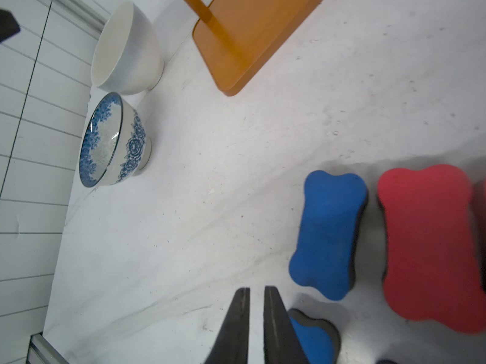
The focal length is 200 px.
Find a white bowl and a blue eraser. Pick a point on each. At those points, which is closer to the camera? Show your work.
White bowl: at (127, 63), depth ≈ 26.4 cm
Blue eraser: at (321, 267), depth ≈ 12.5 cm
Compare the depths: 12.5 < 26.4
Closer: blue eraser
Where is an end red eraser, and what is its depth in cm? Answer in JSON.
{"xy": [432, 288], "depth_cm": 9.8}
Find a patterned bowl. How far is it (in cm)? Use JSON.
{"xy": [115, 153], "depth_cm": 23.3}
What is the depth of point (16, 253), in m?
0.417
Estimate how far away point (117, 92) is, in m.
0.287
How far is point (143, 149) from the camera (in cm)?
26.9
